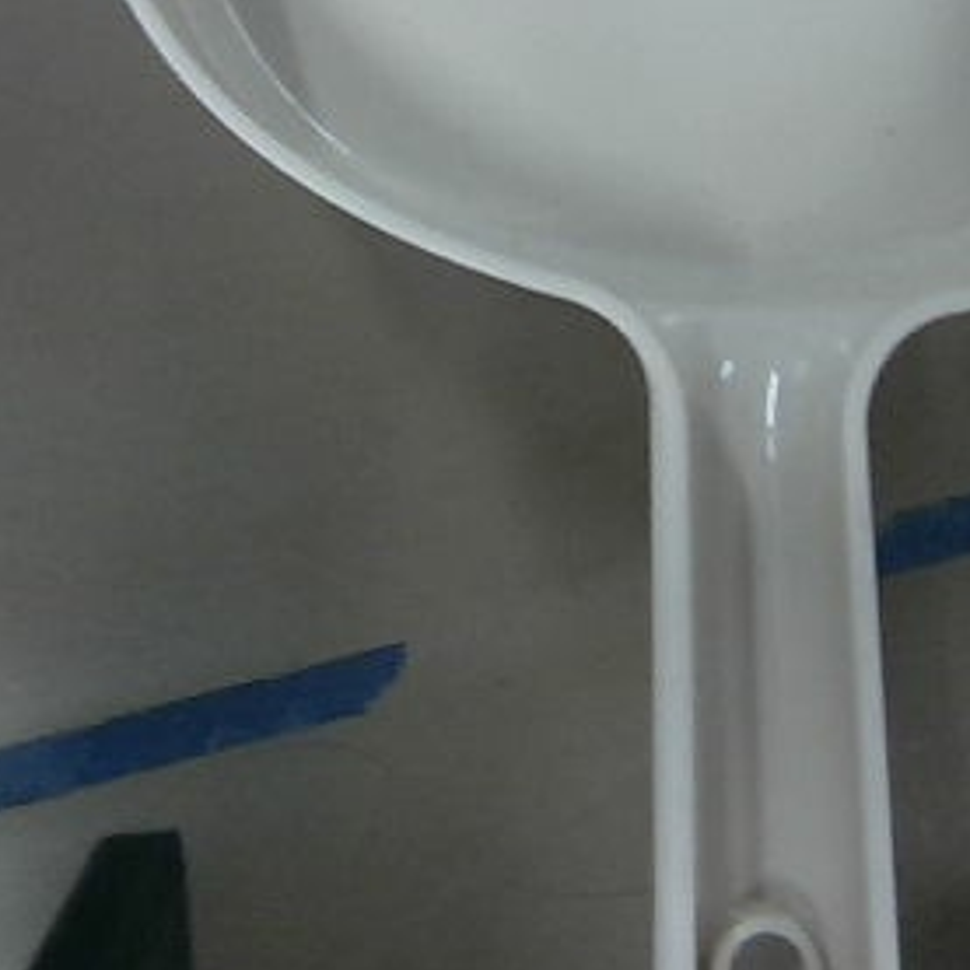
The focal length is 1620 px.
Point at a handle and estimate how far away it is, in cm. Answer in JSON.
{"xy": [779, 891], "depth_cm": 20.8}
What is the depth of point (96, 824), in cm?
28.2
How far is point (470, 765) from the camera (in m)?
0.285
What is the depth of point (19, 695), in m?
0.284
